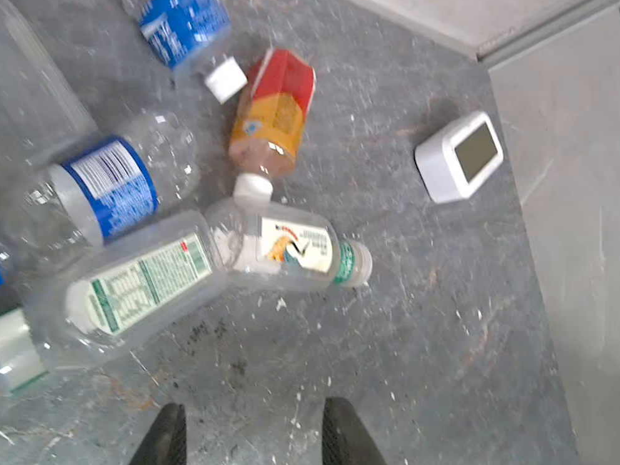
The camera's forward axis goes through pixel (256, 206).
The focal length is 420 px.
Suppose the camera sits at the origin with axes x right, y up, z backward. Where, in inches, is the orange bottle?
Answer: (0.5, 2.5, -13.6)
